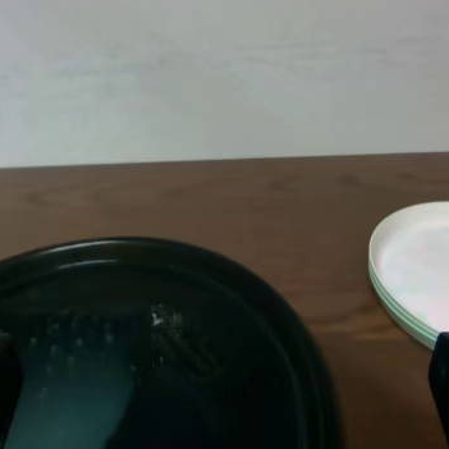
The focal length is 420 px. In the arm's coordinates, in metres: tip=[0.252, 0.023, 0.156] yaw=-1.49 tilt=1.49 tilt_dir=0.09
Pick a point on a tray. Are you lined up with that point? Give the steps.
Tray: at (134, 334)
Going straight down, the gripper lands: below the image
Gap right in the image: about -0.084 m
Gap up in the image: about 0.172 m
Image right, in the arm's axes = (cos(yaw), sin(yaw)) = (cos(-1.49), sin(-1.49)) = (0.081, -0.997)
Image up, in the arm's axes = (-sin(yaw), cos(yaw)) = (0.997, 0.081)
Move = gap right * image right + gap up * image up = -0.084 * (0.081, -0.997) + 0.172 * (0.997, 0.081) = (0.165, 0.098) m
Target = tip + move = (0.252, 0.023) + (0.165, 0.098) = (0.417, 0.121) m
Distance to move = sqrt(0.165^2 + 0.098^2) = 0.192 m
Lined up (within 0.02 m)? 0.192 >= 0.02, so no
